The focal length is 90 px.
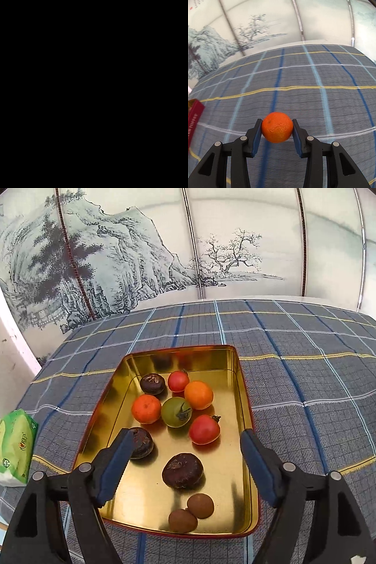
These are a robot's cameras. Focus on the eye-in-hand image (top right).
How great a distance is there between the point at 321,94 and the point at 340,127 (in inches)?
3.07

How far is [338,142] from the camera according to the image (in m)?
0.104

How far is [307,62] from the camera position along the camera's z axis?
0.906 ft

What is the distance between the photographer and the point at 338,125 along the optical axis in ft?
0.404

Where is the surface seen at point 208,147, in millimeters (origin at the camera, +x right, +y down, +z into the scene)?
(-183, 132, 133)

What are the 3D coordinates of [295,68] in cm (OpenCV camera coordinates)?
(4.2, -7.9, 26.5)

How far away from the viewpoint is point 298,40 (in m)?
0.568

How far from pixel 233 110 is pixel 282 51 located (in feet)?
1.115

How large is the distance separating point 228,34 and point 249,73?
1.721 ft

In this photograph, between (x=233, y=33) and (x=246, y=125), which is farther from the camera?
(x=233, y=33)

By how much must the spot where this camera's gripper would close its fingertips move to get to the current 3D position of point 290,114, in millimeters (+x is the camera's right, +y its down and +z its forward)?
(23, -4, 34)

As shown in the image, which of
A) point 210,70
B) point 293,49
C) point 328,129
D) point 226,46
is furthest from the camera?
point 210,70

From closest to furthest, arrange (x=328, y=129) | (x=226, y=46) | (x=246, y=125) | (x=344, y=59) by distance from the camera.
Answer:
(x=328, y=129) → (x=246, y=125) → (x=344, y=59) → (x=226, y=46)

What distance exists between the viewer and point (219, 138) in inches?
5.93

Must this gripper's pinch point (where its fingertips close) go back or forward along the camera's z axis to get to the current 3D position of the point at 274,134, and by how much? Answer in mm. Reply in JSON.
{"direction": "back", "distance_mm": 38}

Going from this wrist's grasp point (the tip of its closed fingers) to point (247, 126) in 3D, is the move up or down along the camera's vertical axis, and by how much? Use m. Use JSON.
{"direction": "down", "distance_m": 0.023}

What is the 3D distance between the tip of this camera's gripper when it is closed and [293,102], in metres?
0.064

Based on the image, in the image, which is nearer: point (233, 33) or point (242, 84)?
point (242, 84)

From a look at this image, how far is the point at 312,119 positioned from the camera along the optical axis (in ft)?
0.474

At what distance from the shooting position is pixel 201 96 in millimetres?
329

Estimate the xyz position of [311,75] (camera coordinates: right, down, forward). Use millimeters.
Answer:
(79, -50, 226)

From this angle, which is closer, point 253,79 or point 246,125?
point 246,125

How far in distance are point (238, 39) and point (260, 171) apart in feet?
2.557

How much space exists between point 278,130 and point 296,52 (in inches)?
13.94

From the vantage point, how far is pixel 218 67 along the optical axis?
67.3 cm

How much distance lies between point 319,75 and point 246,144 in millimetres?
225

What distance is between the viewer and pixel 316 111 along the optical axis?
153mm
